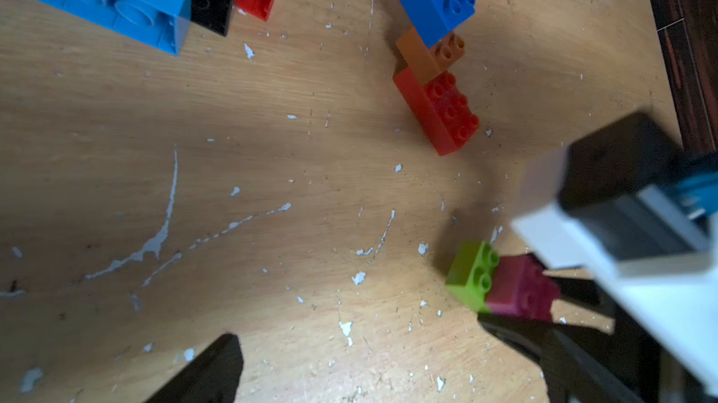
1. Does aligning the hand with the blue brick at x=436, y=0 involve moving right?
A. Yes
B. No
A
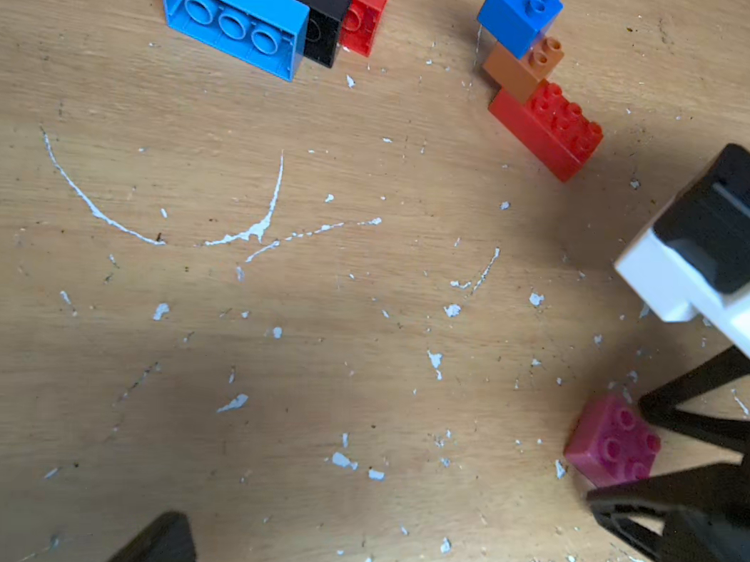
2. Does aligning the hand with the blue brick at x=225, y=8 involve moving right?
A. Yes
B. No
B
